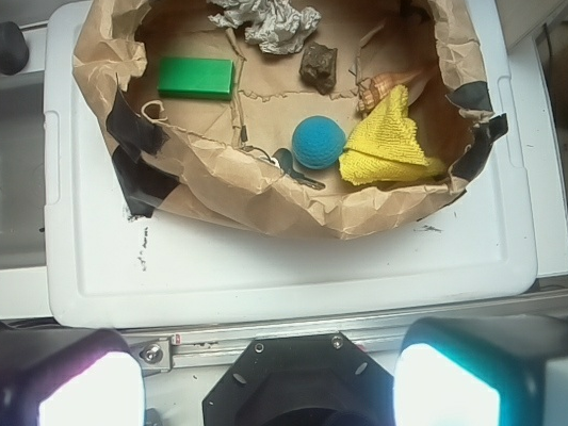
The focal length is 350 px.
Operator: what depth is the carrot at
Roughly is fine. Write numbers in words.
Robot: Not found
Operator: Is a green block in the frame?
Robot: Yep
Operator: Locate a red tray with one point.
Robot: Can't see any red tray
